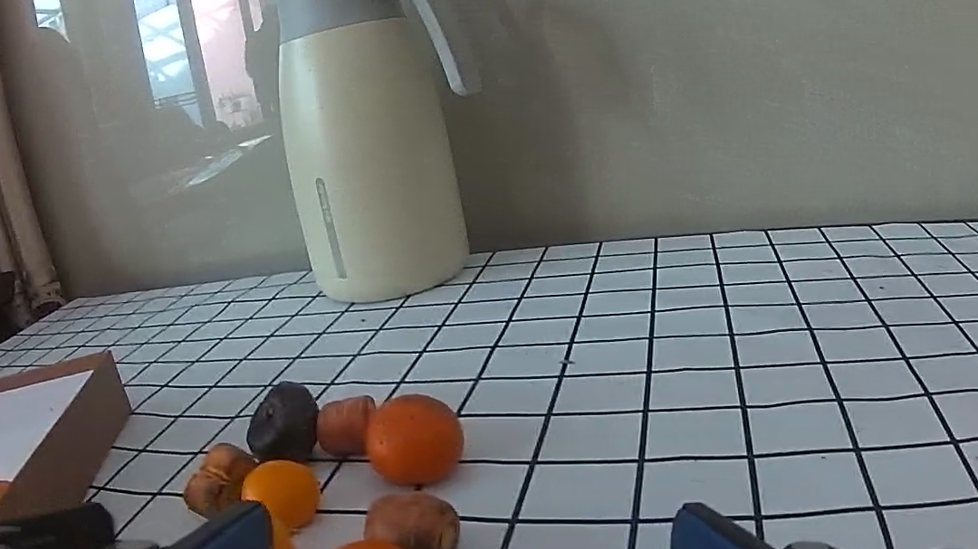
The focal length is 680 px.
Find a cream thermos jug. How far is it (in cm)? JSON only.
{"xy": [368, 154], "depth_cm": 48.4}
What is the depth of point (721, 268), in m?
0.466
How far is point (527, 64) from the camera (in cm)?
55.3
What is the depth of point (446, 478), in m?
0.296
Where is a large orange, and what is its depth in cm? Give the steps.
Location: (413, 436)
Endpoints: (366, 440), (463, 440)
Size in the image = 463 - 366 = 97 px
Actual size ~ 4.2 cm
Depth = focal length * actual size / size in the image = 680 * 4.2 / 97 = 29.4 cm
